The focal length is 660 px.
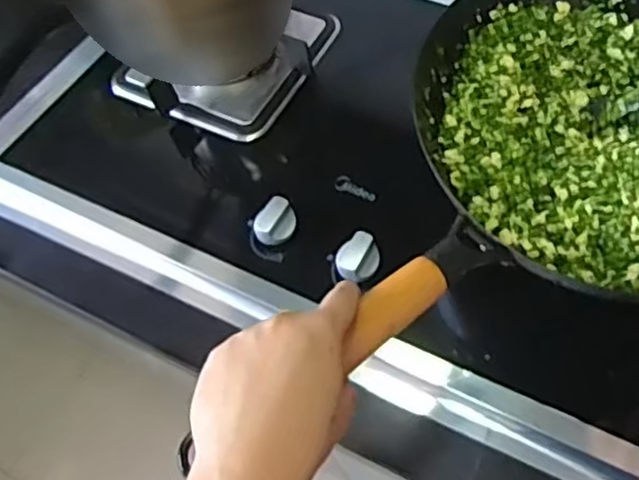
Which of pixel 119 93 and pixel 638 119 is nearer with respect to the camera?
pixel 638 119

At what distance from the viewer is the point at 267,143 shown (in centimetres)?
92.2

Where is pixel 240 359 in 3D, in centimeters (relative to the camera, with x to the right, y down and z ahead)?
(-3.6, 5.5, 34.8)

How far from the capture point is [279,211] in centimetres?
62.9

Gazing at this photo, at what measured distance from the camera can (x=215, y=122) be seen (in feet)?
2.39

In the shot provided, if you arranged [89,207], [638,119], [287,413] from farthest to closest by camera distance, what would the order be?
[89,207], [638,119], [287,413]

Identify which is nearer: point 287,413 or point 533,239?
point 287,413

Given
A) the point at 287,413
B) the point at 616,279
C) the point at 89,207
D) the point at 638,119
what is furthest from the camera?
the point at 89,207

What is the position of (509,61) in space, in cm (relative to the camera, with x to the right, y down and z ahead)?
(17.2, -16.1, 56.4)

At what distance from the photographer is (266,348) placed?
1.141ft

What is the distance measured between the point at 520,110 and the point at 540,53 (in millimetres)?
79

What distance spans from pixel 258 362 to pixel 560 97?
0.39 m

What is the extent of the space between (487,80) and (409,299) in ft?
0.80

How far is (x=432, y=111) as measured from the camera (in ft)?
1.77

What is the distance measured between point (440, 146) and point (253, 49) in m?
0.29

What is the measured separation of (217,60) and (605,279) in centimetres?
45.0

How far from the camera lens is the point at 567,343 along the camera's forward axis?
61.0cm

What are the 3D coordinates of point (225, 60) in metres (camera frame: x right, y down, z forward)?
(-0.097, -0.193, 0.708)

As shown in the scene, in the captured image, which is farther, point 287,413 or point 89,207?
point 89,207

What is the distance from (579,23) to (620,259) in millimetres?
256

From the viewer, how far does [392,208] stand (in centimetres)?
95.4

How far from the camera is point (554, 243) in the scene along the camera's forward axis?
0.49m

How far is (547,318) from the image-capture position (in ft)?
2.04
